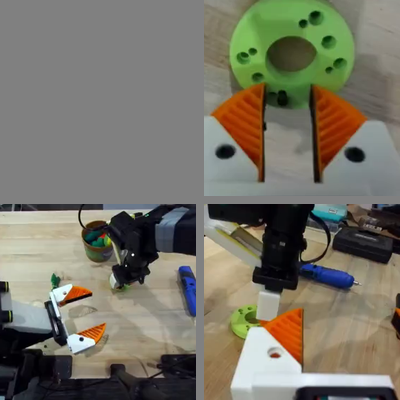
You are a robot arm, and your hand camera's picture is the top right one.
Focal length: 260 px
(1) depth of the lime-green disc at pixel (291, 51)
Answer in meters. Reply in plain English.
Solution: The range from the camera to the lime-green disc at pixel (291, 51) is 0.199 m.
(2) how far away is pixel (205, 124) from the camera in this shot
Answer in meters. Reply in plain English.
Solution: Pixel (205, 124) sits 0.159 m from the camera.
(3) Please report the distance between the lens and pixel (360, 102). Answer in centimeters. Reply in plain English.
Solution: The depth of pixel (360, 102) is 23.2 cm.
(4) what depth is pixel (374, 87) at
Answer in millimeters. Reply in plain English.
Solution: The distance from the camera to pixel (374, 87) is 223 mm.
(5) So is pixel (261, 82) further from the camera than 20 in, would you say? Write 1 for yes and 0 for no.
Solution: 0
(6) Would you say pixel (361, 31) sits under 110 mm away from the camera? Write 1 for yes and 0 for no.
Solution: 0
